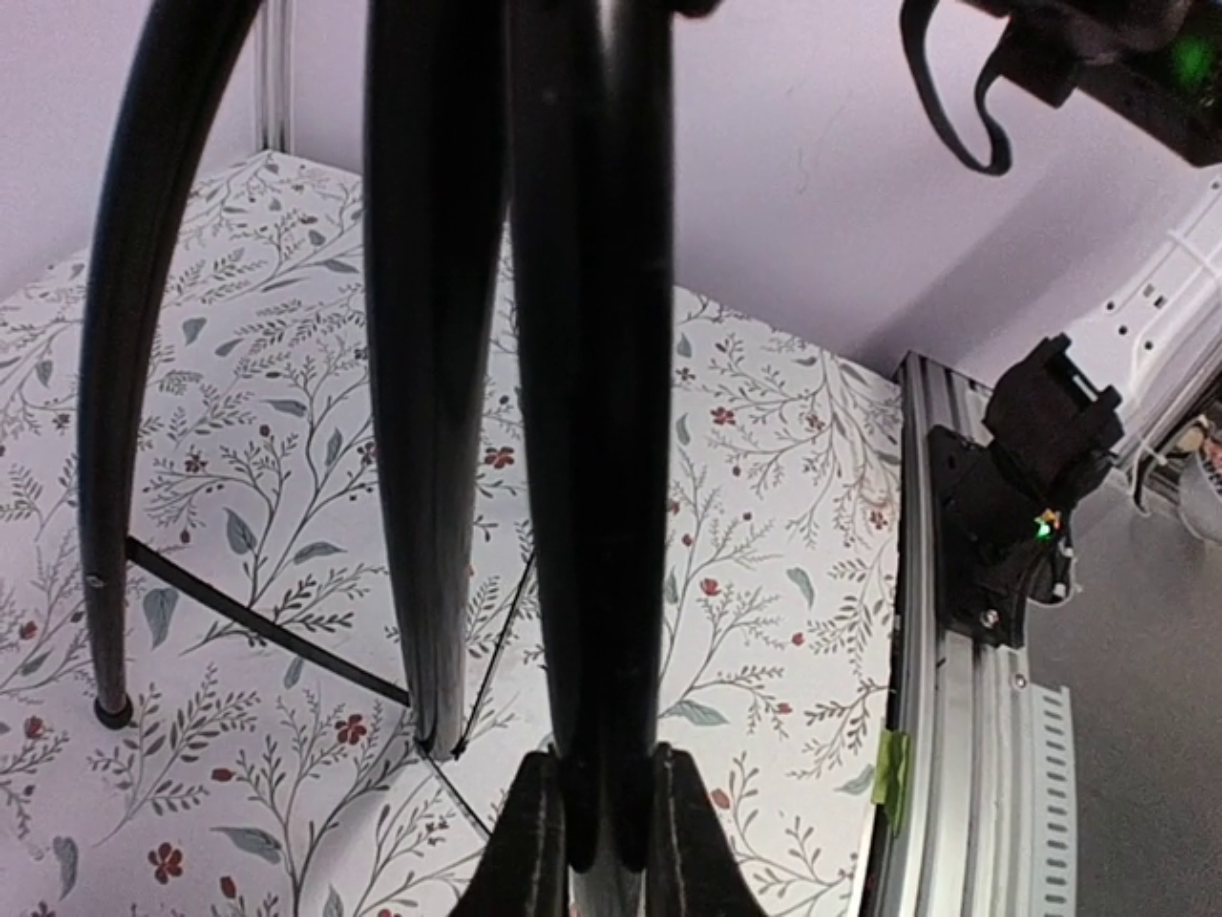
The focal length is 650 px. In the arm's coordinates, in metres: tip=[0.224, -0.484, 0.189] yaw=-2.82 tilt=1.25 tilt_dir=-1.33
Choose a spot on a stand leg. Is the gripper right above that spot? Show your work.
Stand leg: pixel (193, 39)
Spot straight below the gripper: (607, 778)
Error right in the picture ≈ -0.069 m
Error up in the picture ≈ 0.041 m
Picture right, in the arm's axes = (cos(yaw), sin(yaw)) = (cos(-2.82), sin(-2.82)) = (-0.949, -0.316)
Picture up, in the arm's axes = (-sin(yaw), cos(yaw)) = (0.316, -0.949)
Move = error right · picture right + error up · picture up = -0.069 · (-0.949, -0.316) + 0.041 · (0.316, -0.949) = (0.078, -0.017) m
Target = tip + move = (0.224, -0.484) + (0.078, -0.017) = (0.302, -0.501) m
Length of the move = √(0.078² + (-0.017)²) = 0.080 m
Lined up (within 0.02 m)? 0.080 ≥ 0.02, so no
